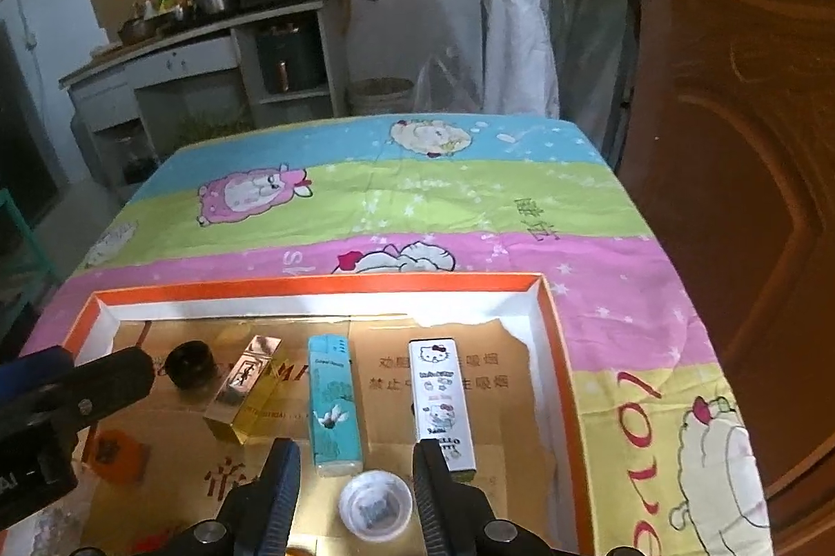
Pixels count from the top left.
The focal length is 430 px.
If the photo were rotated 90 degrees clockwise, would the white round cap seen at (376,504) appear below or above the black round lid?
below
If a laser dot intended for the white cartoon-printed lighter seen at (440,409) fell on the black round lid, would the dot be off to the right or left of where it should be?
left
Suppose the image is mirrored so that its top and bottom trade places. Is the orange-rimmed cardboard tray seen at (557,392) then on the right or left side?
right
